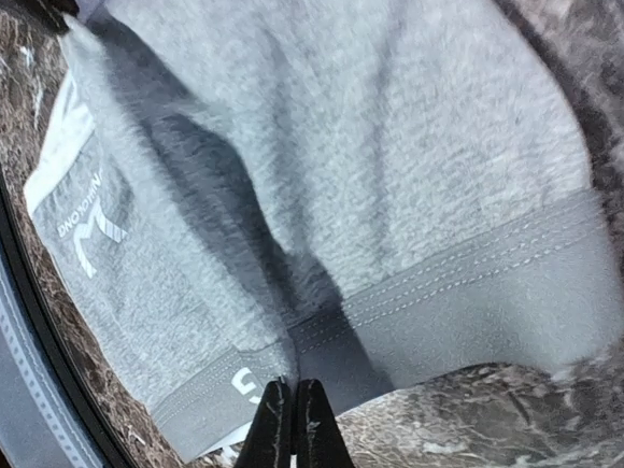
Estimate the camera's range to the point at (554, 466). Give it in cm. The depth is 9.6 centimeters.
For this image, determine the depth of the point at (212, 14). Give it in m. Around 0.099 meters.
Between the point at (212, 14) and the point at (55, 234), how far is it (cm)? roughly 14.6 centimeters
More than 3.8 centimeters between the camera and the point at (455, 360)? Yep.
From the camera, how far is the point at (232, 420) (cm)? I'd estimate 14.0 centimeters.
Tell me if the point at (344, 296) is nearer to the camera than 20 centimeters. Yep.
